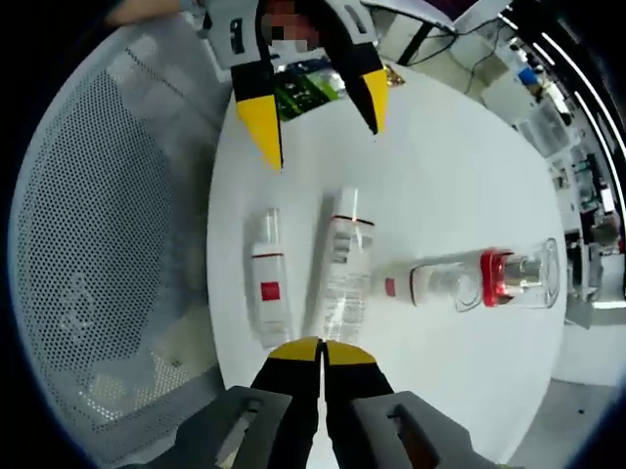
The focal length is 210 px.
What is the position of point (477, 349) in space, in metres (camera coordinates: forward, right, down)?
(0.237, 0.247, 0.171)

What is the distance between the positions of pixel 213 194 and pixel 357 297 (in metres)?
0.177

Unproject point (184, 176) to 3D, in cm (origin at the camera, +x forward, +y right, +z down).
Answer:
(18.5, -15.9, -7.7)

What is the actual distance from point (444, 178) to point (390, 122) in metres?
0.112

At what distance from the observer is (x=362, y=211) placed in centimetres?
21.9

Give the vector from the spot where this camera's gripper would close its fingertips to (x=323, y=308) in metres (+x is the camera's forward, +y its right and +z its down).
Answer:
(0.049, -0.013, 0.001)

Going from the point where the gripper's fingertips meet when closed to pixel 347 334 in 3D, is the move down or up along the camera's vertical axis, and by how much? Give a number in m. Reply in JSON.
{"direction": "down", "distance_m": 0.031}

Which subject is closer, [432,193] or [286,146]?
[286,146]

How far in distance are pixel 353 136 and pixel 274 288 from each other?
19.9cm

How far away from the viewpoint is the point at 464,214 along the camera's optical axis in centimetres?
25.6

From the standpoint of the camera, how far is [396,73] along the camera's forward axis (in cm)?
27.5

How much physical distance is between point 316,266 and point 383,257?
0.074 metres

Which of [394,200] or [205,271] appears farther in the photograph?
[394,200]

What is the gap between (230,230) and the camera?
18.7 cm

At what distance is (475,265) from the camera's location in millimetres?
101

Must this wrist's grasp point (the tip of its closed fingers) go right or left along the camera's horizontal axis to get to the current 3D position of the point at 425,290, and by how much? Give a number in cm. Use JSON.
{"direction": "right", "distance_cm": 5.0}

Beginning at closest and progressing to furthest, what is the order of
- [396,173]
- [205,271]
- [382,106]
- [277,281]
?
[382,106] < [277,281] < [205,271] < [396,173]

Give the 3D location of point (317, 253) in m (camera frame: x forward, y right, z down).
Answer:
(0.202, -0.008, 0.009)

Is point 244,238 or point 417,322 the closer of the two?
point 244,238

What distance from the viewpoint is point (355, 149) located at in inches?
8.99

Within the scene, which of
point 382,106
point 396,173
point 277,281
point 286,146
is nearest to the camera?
point 382,106

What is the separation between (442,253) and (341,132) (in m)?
0.198

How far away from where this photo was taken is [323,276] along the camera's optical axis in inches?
7.06

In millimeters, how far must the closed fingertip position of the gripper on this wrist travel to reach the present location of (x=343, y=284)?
59

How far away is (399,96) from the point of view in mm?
266

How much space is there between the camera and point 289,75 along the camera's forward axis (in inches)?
8.88

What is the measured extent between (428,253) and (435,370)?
16.4 cm
